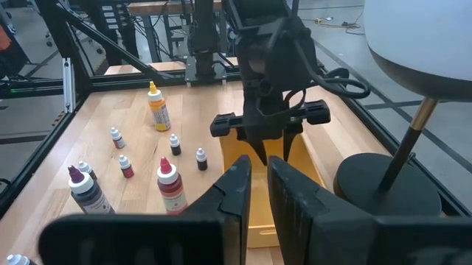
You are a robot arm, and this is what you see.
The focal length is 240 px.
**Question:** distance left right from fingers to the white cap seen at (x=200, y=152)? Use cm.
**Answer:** 7.5 cm to the left

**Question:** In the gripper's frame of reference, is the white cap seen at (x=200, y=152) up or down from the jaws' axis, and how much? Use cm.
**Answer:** 13.9 cm down

